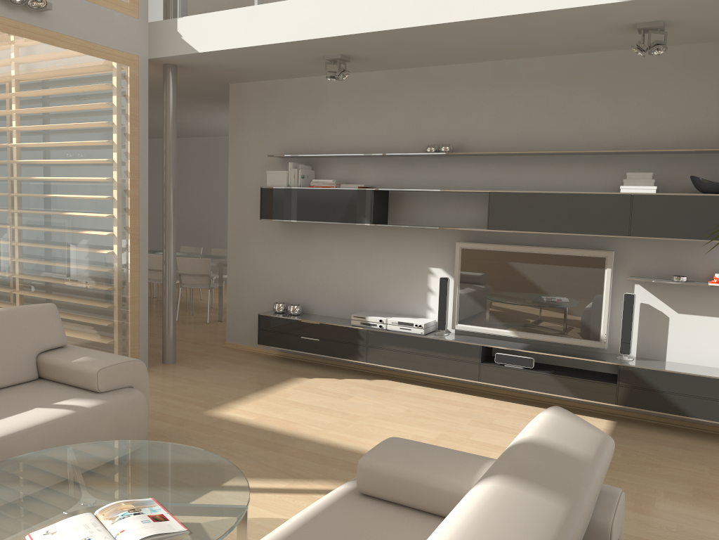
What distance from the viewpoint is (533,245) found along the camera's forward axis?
195 inches

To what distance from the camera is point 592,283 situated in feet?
15.3

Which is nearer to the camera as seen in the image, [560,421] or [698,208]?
[560,421]

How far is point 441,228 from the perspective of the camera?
4.99 meters

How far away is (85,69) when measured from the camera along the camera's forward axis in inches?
189

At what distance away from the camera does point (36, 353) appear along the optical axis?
3655mm

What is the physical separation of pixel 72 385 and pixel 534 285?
3325mm

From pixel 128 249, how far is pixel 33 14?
189 centimetres

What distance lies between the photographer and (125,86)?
5142 millimetres

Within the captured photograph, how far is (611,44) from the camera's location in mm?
4402

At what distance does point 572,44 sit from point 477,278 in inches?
74.1

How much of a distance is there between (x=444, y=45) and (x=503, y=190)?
1.16 meters

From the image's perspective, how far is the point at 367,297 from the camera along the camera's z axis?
5.71m

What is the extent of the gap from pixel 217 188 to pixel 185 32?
21.1 ft

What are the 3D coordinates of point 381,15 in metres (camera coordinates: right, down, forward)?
(0.15, -1.73, 4.24)

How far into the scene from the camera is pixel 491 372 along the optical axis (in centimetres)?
487

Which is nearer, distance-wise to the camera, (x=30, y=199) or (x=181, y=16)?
(x=30, y=199)

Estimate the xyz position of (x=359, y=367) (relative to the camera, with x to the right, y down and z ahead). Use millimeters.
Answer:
(-3, 904, 5789)

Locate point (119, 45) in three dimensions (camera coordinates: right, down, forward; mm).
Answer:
(-1949, -1824, 5062)

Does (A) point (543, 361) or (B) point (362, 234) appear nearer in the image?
(A) point (543, 361)

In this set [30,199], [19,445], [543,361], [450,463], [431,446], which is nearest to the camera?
[450,463]

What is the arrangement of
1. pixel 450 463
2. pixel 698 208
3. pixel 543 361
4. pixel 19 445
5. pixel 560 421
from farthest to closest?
pixel 543 361, pixel 698 208, pixel 19 445, pixel 450 463, pixel 560 421

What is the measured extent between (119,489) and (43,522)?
1.01 feet
